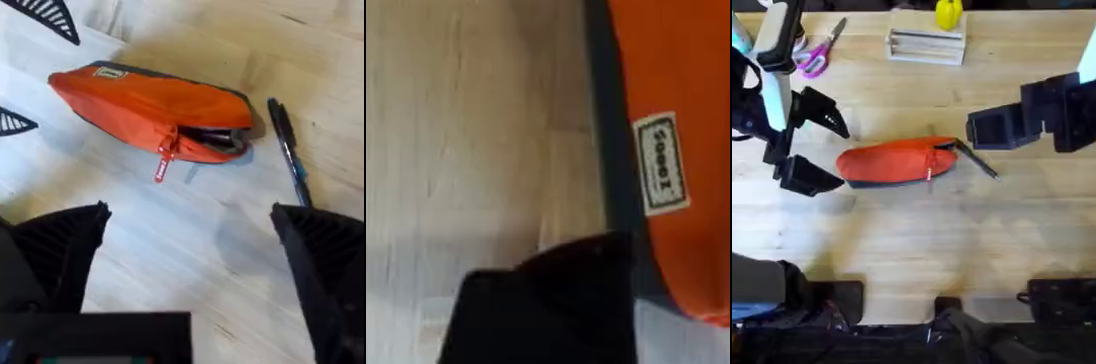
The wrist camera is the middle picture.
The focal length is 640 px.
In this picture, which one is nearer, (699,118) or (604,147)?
(699,118)

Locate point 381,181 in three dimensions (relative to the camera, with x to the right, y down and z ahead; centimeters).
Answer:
(-7.0, 0.0, 28.7)

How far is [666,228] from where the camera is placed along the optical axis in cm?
24.0

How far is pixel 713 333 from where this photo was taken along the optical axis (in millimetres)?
273

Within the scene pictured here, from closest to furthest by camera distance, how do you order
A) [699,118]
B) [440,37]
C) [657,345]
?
1. [699,118]
2. [657,345]
3. [440,37]

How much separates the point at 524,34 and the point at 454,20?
0.03m

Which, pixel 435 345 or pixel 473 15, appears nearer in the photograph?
pixel 435 345

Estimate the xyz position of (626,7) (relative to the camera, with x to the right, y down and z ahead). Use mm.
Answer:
(31, -69, 251)

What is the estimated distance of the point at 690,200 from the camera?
22.9 centimetres

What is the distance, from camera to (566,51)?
29.6 cm

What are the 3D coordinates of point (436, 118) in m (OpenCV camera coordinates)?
(-0.047, -0.028, 0.291)

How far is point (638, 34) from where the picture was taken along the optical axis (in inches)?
9.69

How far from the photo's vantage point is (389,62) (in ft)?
0.97

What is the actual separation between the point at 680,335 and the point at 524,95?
12.7cm

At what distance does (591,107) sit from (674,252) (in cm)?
8.6

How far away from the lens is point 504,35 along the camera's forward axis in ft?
0.98

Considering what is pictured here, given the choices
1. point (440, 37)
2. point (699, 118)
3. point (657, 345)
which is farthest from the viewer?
point (440, 37)

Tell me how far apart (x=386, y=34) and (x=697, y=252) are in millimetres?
170

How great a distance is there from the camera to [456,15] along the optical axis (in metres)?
0.30

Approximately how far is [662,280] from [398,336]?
0.11 metres

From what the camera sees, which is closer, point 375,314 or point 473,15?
point 375,314

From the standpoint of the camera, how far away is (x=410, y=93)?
0.29 metres

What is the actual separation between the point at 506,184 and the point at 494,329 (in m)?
0.16
